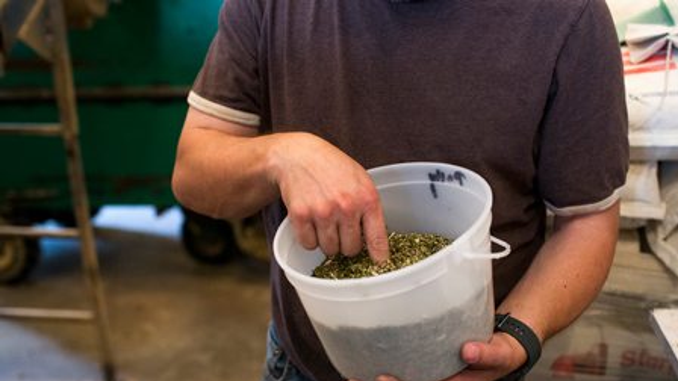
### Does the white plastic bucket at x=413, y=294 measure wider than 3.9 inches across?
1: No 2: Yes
2

